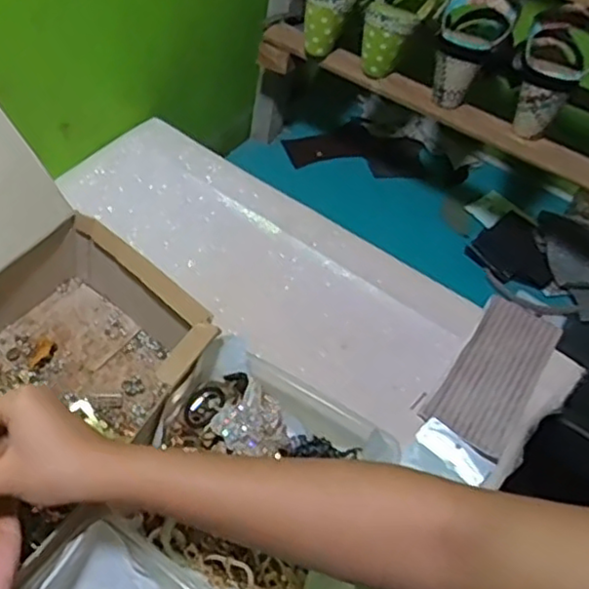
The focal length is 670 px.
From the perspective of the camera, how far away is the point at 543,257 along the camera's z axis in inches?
41.51

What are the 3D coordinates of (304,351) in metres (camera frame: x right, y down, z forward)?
(0.008, 0.060, 0.738)

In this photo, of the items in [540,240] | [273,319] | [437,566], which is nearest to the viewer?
[437,566]

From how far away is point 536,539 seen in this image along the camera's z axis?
338 mm

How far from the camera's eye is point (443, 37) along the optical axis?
0.804m

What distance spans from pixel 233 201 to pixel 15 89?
29.4 centimetres

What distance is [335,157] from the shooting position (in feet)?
3.788

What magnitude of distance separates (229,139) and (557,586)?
0.941 m

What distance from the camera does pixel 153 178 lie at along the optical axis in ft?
2.805

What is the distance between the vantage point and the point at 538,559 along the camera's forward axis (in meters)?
0.330

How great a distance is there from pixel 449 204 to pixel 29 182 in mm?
713

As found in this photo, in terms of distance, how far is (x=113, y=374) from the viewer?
0.670 meters

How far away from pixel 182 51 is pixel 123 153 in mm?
196

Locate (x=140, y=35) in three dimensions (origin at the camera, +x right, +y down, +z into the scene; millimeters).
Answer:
(-203, -343, 845)

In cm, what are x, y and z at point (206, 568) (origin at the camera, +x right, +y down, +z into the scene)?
(-7.3, 21.9, 55.3)

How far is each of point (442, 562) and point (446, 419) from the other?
33.8cm

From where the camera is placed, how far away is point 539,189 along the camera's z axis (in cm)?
118.4

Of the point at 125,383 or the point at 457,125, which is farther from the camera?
the point at 457,125

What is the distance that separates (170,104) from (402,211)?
1.386 feet

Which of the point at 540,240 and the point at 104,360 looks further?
the point at 540,240

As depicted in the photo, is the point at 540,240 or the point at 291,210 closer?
the point at 291,210

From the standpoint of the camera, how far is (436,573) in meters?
0.378

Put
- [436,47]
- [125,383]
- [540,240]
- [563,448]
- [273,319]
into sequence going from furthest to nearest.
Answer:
[540,240], [563,448], [436,47], [273,319], [125,383]
